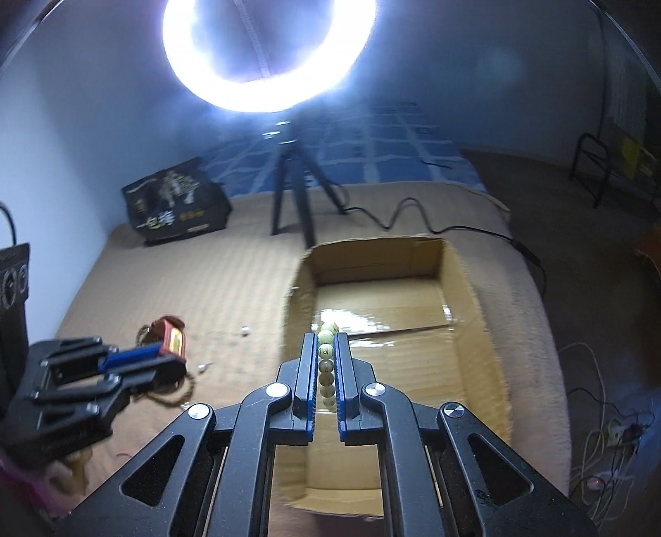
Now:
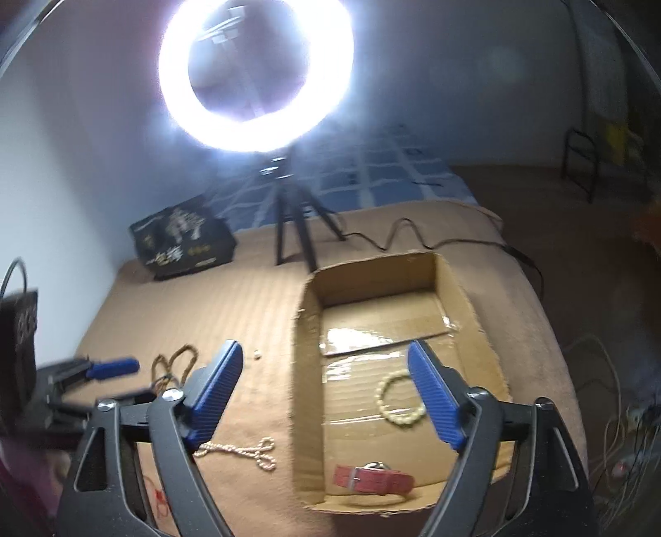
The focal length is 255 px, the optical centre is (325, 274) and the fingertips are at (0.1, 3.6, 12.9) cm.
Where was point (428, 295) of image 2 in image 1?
[430, 284]
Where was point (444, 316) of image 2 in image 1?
[445, 307]
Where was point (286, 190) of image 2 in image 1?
[288, 157]
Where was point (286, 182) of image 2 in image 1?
[289, 149]
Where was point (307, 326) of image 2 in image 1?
[300, 304]
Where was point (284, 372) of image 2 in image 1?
[272, 353]
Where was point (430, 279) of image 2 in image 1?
[434, 266]
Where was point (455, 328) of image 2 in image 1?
[456, 322]
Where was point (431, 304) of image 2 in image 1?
[433, 293]
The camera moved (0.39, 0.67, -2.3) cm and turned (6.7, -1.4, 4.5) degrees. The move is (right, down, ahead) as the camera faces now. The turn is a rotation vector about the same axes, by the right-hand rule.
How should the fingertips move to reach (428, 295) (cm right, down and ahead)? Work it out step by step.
Match in image 1: (430, 284)
Lens distortion: small
Without the rotation = (430, 284) rotated by (-6.7, 1.4, -4.5) degrees = (440, 306)
Disparity in x = 440 − 428 = 12 px
Pixels from centre = 440 − 325 = 115 px
Depth = (focal length × move right − pixels from centre × move ahead) ÷ disparity = (255 × 0.39 − 115 × (-2.3)) ÷ 12 = (99.45 − (-264.5)) ÷ 12 = 363.95 ÷ 12 = 30.3 cm
Right of the camera ≈ 13.1 cm
Down from the camera ≈ 2.7 cm
From the fingertips = (right, down, depth) − fingertips = (13.1, 2.7, 30.3) − (0.1, 3.6, 12.9) = (13.0, -0.9, 17.4) cm
Would closing now pinch that exact spot? no
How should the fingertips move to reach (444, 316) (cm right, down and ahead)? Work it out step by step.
Match in image 1: (445, 307)
Lens distortion: small
Without the rotation = (445, 307) rotated by (-6.7, 1.4, -4.5) degrees = (459, 328)
Disparity in x = 459 − 444 = 15 px
Pixels from centre = 459 − 325 = 134 px
Depth = (focal length × move right − pixels from centre × move ahead) ÷ disparity = (255 × 0.39 − 134 × (-2.3)) ÷ 15 = (99.45 − (-308.2)) ÷ 15 = 407.65 ÷ 15 = 27.2 cm
Right of the camera ≈ 13.9 cm
Down from the camera ≈ 4.8 cm
From the fingertips = (right, down, depth) − fingertips = (13.9, 4.8, 27.2) − (0.1, 3.6, 12.9) = (13.8, 1.2, 14.3) cm
Would closing now pinch that exact spot? no
